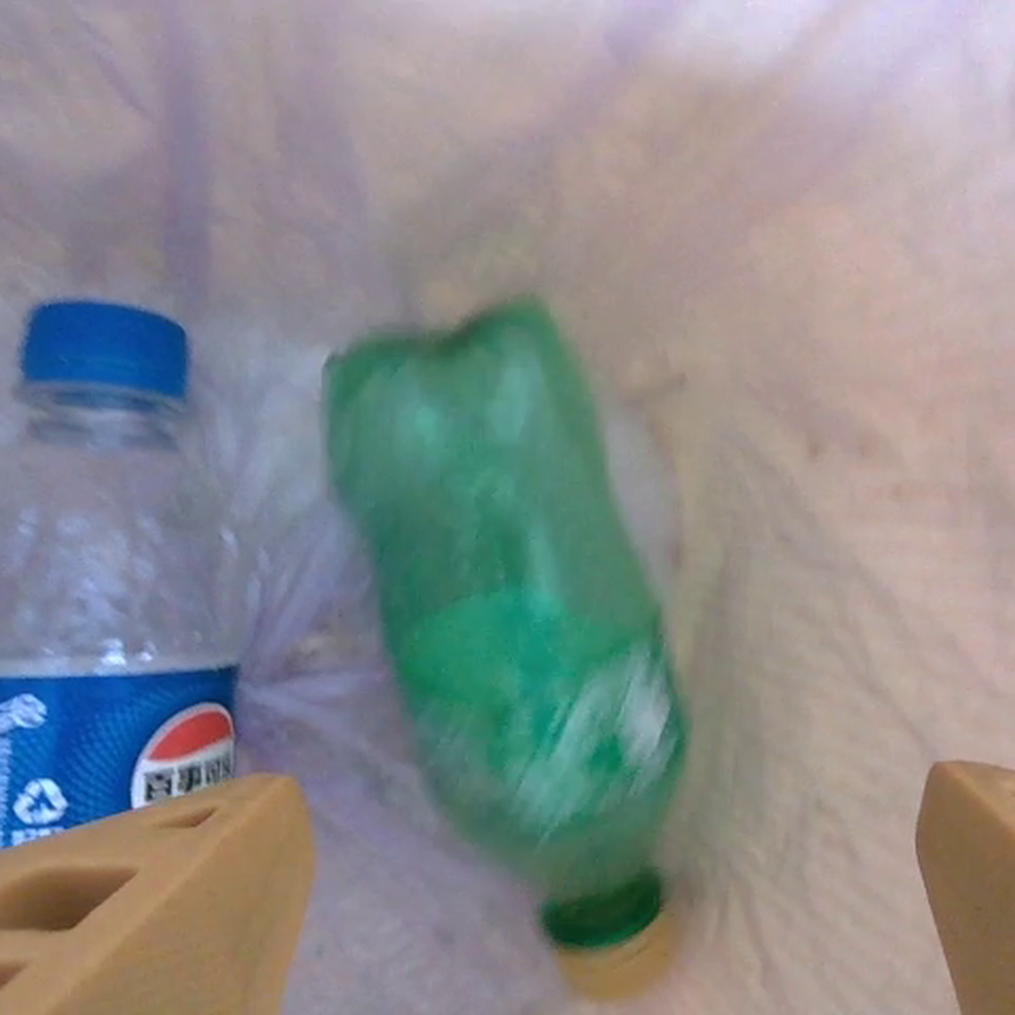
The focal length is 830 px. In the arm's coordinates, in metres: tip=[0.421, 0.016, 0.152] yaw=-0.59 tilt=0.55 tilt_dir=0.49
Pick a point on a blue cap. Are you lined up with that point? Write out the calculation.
Blue cap: pixel (81, 339)
Where the gripper would land: (466, 641)
Gap right in the picture ≈ -0.086 m
Gap up in the picture ≈ 0.070 m
Picture right, in the arm's axes = (cos(yaw), sin(yaw)) = (cos(-0.59), sin(-0.59)) = (0.831, -0.556)
Picture up, in the arm's axes = (-sin(yaw), cos(yaw)) = (0.556, 0.831)
Move = gap right × picture right + gap up × picture up = -0.086 × (0.831, -0.556) + 0.070 × (0.556, 0.831) = (-0.033, 0.106) m
New position = tip + move = (0.421, 0.016) + (-0.033, 0.106) = (0.388, 0.122) m
Length of the move = √((-0.033)² + 0.106²) = 0.111 m
Lined up (within 0.02 m)? 0.111 ≥ 0.02, so no
